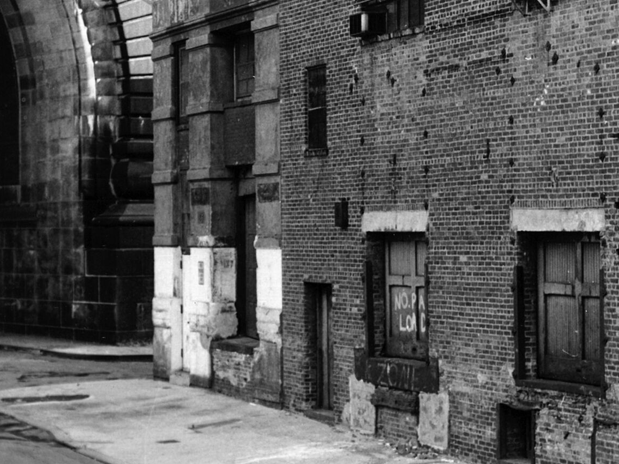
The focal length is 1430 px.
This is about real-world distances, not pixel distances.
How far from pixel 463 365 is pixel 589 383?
7.32 feet

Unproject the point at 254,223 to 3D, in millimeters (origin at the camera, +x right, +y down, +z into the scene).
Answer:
(-900, -137, 23525)

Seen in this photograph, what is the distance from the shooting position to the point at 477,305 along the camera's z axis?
16970mm

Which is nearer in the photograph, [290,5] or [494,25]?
[494,25]

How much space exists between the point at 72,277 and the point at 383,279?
16.4m

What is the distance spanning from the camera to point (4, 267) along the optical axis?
1447 inches

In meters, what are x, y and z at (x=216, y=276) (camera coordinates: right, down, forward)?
(-1.57, 0.75, 24.25)

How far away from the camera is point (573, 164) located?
50.0ft

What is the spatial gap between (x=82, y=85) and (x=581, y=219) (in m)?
21.0

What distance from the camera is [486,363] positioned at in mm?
16756

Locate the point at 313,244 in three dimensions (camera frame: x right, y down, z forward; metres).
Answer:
(0.05, 0.18, 20.85)

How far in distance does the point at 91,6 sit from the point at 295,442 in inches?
702

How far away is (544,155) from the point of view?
51.5ft

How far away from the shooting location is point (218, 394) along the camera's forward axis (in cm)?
2396

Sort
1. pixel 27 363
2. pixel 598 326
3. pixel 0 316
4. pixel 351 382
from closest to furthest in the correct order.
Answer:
pixel 598 326 → pixel 351 382 → pixel 27 363 → pixel 0 316

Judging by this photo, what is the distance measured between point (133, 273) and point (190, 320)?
885cm

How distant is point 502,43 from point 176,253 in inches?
426

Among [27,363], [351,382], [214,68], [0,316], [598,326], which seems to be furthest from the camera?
[0,316]

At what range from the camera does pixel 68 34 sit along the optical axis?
34.3 metres

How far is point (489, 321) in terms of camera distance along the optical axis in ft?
54.9

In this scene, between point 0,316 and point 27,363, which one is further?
point 0,316

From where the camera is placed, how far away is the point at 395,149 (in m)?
18.6

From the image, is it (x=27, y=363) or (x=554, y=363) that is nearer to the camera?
(x=554, y=363)
